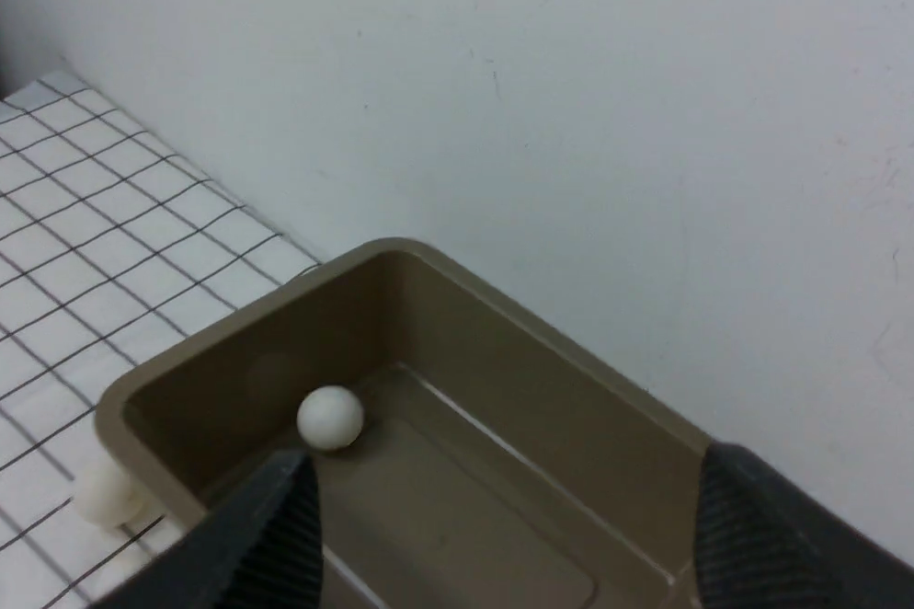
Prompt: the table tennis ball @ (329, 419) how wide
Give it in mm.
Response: 41 mm.

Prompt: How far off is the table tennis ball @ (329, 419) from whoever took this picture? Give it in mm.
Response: 506 mm.

